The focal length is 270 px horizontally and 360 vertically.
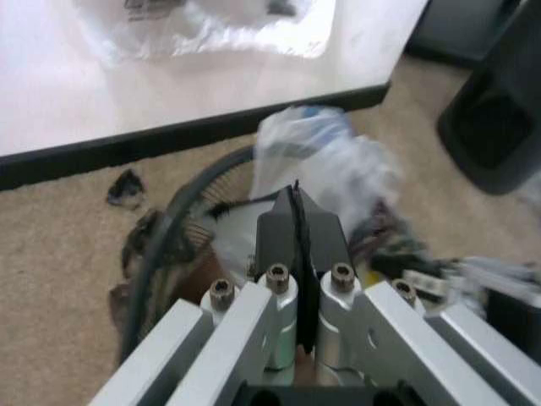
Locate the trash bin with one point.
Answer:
(182, 233)

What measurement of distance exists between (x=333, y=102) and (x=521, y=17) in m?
0.398

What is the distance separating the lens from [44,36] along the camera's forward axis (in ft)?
1.076

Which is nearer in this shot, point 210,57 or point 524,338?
point 524,338

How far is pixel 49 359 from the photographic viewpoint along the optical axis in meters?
0.348

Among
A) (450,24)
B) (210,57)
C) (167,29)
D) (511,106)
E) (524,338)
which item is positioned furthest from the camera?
(450,24)

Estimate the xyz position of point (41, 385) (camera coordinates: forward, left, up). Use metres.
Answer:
(0.336, 0.281, -0.166)

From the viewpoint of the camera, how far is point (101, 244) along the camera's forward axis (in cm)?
42.6

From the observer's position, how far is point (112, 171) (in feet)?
1.579

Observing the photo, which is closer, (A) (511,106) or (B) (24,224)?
(B) (24,224)

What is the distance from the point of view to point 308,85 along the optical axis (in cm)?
58.9

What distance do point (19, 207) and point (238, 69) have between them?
38.5cm

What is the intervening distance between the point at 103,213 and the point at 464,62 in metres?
1.101

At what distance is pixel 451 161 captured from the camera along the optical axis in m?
0.722

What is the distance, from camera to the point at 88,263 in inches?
16.10

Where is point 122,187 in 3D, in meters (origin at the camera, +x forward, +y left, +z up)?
(0.470, 0.254, 0.023)

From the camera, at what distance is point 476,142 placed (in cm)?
66.7

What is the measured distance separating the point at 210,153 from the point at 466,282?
0.456 m
